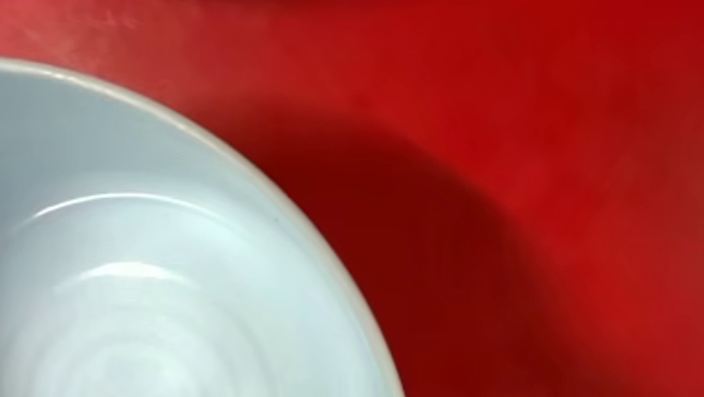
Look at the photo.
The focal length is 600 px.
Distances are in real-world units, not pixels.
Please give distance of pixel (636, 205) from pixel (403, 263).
0.048 meters
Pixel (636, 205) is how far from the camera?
0.116 meters
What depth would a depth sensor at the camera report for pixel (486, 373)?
0.120 meters
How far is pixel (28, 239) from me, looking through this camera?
0.123 meters
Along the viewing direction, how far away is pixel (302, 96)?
0.122 meters
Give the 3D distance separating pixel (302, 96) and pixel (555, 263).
0.061 meters
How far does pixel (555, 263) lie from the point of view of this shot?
0.118 meters
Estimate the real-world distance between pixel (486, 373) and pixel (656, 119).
0.062 meters
